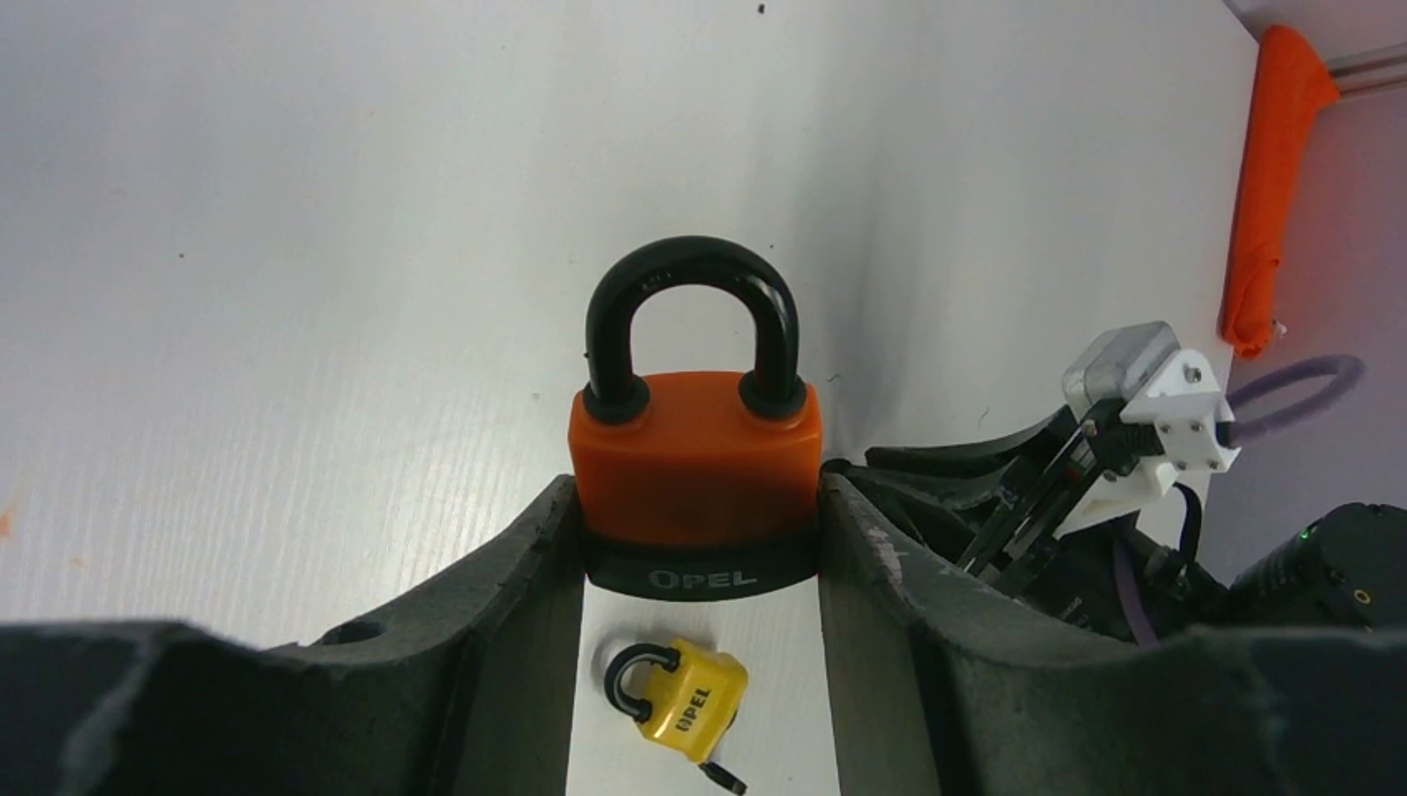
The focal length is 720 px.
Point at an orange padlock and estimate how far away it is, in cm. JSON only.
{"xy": [696, 443], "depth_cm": 11.8}
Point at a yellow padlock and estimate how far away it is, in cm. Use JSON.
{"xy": [686, 708], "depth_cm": 32.4}
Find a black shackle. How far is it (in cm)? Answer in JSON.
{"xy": [681, 261], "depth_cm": 10.2}
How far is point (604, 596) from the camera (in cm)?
32.3
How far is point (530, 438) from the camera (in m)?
0.297
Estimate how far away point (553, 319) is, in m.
0.298
